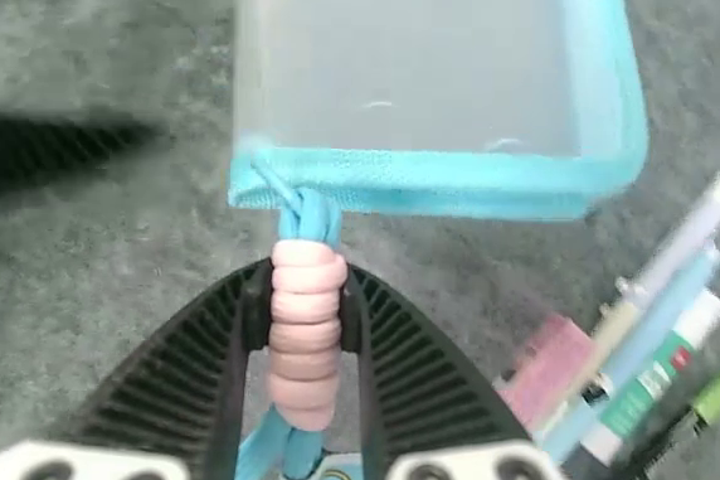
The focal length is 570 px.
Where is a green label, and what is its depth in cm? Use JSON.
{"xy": [637, 397], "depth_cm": 23.1}
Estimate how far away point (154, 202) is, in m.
0.22
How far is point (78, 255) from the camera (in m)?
0.22
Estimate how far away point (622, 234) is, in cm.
24.6
